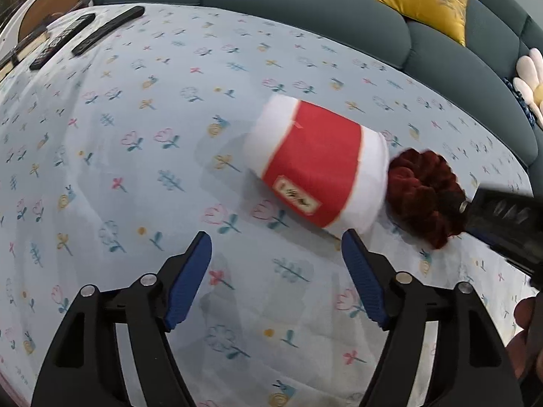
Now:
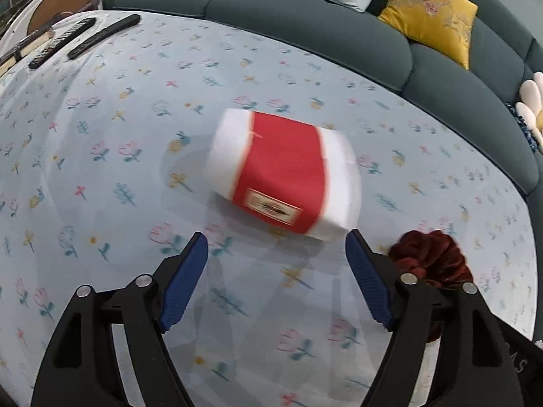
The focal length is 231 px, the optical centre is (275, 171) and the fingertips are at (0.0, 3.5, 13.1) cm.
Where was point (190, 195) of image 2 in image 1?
[239, 176]
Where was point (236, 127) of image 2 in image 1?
[280, 114]
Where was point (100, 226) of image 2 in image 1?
[147, 216]
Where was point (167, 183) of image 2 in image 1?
[214, 165]
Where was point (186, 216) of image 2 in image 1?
[238, 196]
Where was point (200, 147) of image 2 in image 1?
[240, 130]
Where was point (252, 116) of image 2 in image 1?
[297, 105]
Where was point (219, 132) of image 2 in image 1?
[263, 116]
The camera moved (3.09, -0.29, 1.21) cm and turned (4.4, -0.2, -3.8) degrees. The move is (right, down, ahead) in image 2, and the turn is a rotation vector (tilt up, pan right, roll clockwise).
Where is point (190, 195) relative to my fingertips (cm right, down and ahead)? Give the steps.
In image 1: (239, 176)
Lens distortion: too large to triangulate
Estimated depth ≈ 14.3 cm
Right of the camera ≈ -5.5 cm
Down from the camera ≈ 1.6 cm
Offset = (right, down, depth) - fingertips = (-5.5, 1.6, 14.3) - (0.0, 3.5, 13.1) = (-5.5, -1.9, 1.2) cm
Between the fingers? no
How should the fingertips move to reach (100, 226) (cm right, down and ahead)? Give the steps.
In image 1: (147, 216)
Lens distortion: too large to triangulate
Estimated depth ≈ 11.6 cm
Right of the camera ≈ -11.5 cm
Down from the camera ≈ 3.6 cm
Offset = (right, down, depth) - fingertips = (-11.5, 3.6, 11.6) - (0.0, 3.5, 13.1) = (-11.5, 0.1, -1.5) cm
Between the fingers? no
